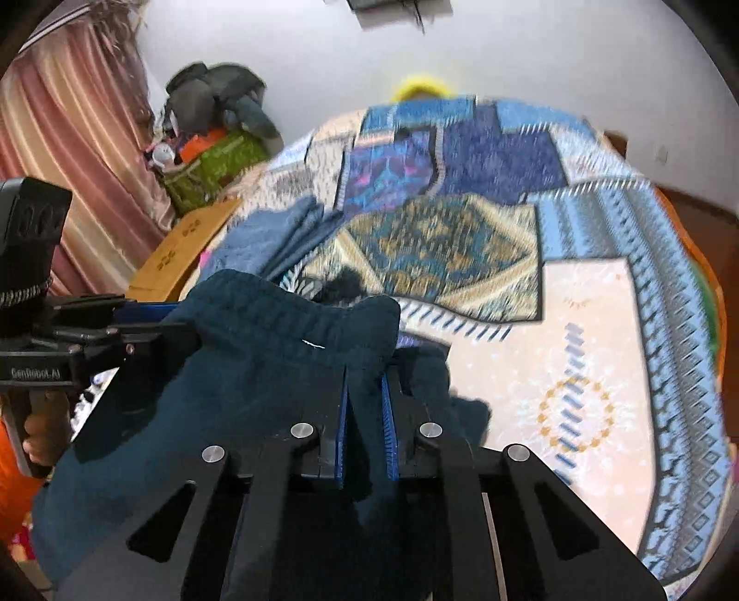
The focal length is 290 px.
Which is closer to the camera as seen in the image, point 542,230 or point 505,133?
point 542,230

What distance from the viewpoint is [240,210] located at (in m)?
0.587

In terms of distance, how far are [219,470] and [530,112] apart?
0.647m

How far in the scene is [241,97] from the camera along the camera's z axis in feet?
3.666

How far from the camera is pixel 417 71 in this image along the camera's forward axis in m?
0.936

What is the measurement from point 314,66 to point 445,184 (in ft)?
4.090

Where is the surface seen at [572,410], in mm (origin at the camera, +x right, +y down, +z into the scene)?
(134, 66, 137)

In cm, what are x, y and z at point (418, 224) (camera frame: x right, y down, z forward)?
(6.3, -9.0, 30.2)

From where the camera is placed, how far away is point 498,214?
0.311m

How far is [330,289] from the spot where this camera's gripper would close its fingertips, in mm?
168

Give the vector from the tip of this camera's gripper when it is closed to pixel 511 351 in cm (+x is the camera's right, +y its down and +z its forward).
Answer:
(11.3, -0.2, 6.6)

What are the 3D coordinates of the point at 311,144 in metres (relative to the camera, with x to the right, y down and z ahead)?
(-0.124, -0.402, 0.619)

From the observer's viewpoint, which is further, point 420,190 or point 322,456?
point 420,190

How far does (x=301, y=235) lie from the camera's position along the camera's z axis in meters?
0.348

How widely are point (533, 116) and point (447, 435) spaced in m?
0.574

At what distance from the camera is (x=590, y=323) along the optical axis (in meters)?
0.171

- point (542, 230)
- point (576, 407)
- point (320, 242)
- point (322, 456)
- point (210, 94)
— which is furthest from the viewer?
point (210, 94)

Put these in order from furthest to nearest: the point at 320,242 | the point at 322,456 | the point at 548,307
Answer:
the point at 320,242
the point at 548,307
the point at 322,456

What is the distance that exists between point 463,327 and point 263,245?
0.306m

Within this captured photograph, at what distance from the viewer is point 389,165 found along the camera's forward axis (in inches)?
19.42

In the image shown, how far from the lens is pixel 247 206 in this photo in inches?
22.56

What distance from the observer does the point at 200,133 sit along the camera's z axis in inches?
43.37

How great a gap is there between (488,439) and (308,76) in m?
1.609

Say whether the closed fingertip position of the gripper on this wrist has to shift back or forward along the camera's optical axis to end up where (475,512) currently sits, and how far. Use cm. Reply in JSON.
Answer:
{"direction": "back", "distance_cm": 8.3}

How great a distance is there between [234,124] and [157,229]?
771mm

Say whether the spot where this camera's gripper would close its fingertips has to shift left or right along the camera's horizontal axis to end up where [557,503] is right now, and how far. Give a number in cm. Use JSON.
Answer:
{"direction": "right", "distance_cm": 4.6}

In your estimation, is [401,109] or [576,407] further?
[401,109]
